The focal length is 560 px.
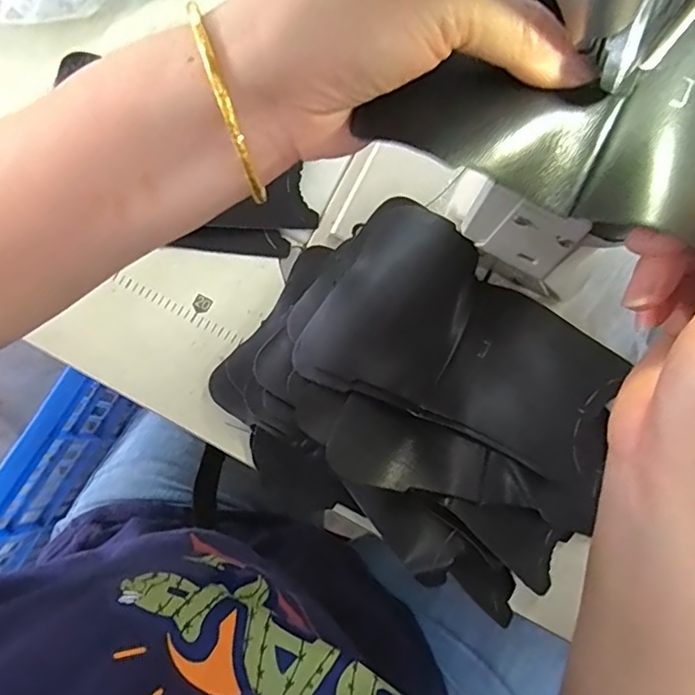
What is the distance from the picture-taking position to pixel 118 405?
0.660m

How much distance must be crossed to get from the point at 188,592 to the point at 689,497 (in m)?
0.178

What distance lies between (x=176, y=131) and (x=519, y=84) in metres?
0.110

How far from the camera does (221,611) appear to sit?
0.217 meters

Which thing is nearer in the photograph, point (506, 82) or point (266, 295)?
point (506, 82)

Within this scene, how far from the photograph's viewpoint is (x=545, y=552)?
321mm

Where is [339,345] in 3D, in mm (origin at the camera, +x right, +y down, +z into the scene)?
(-5, -1, 318)

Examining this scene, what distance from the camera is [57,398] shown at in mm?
507

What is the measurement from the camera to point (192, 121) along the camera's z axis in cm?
17.5

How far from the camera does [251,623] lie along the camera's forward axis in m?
0.220

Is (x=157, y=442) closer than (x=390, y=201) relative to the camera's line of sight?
No

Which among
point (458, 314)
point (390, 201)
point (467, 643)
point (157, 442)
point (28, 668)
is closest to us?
point (28, 668)

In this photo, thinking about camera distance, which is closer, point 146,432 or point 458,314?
point 458,314

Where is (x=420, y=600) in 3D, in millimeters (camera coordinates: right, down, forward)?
(59, 206, 460)

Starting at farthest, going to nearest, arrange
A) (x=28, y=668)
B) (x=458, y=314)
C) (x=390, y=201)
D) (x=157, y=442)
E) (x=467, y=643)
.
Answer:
(x=157, y=442), (x=467, y=643), (x=390, y=201), (x=458, y=314), (x=28, y=668)

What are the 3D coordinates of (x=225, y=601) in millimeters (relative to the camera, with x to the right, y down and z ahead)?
(-48, 100, 223)

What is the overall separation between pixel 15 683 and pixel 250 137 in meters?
0.180

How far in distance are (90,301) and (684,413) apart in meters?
0.337

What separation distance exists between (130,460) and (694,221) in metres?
0.454

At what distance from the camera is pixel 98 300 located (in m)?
0.367

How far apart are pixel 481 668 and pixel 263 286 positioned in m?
0.336

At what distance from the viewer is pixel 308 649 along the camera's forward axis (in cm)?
22.3

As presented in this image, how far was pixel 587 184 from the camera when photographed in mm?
182
